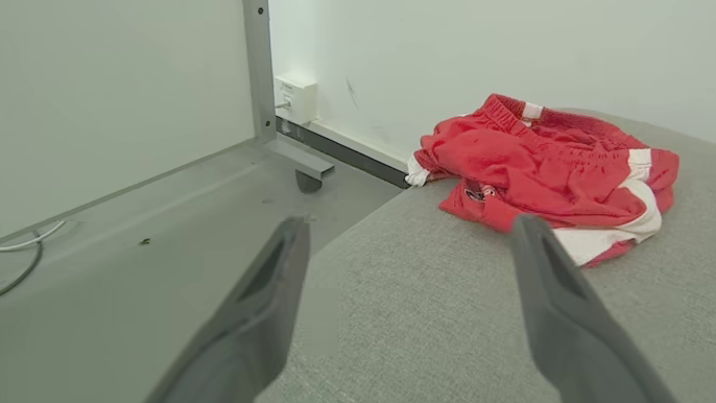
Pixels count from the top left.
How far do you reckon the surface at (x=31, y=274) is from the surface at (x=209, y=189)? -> about 324 mm
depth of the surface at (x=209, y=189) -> about 990 mm
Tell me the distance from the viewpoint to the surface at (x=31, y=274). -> about 769 mm
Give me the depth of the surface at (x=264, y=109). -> about 978 mm
